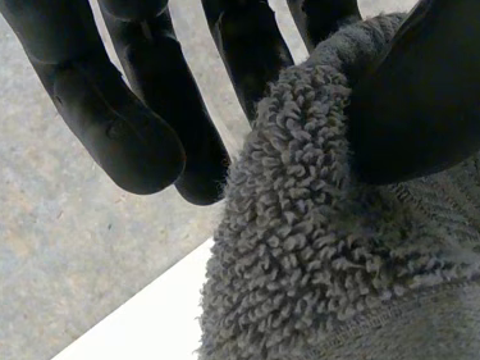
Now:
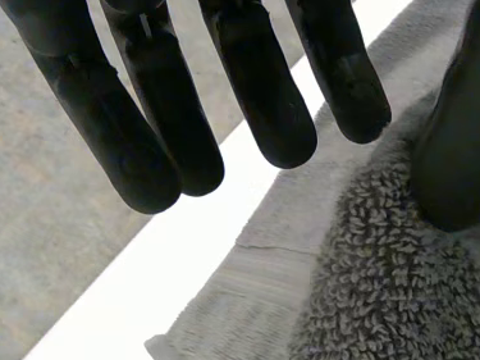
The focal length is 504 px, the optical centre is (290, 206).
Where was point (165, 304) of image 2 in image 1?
out of view
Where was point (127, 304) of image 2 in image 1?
out of view
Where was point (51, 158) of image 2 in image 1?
[40, 236]
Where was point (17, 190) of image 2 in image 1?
[1, 260]
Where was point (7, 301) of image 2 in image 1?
out of view
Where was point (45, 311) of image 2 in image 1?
out of view
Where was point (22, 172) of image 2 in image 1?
[10, 245]
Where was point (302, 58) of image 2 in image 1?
hidden
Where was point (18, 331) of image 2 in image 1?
out of view
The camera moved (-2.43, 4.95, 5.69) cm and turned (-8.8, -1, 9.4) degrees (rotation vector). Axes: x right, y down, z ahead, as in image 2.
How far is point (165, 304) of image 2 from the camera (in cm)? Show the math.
Match in image 1: out of view, so can't triangulate
Depth ≈ 45.0 cm
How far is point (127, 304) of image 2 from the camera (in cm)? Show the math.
Match in image 1: out of view, so can't triangulate
Depth ≈ 51.4 cm
